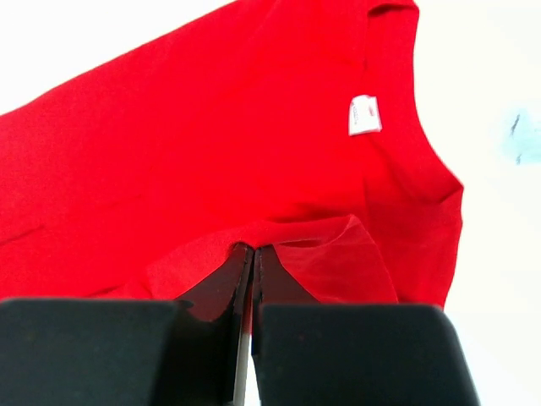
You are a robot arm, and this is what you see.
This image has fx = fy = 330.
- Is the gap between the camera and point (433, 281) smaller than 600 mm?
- yes
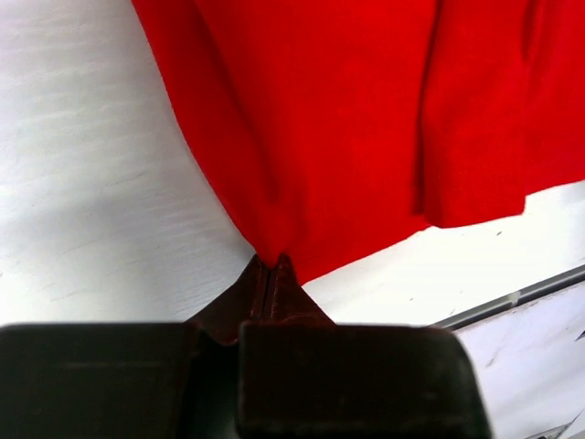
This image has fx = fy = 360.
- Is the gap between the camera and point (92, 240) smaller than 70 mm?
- no
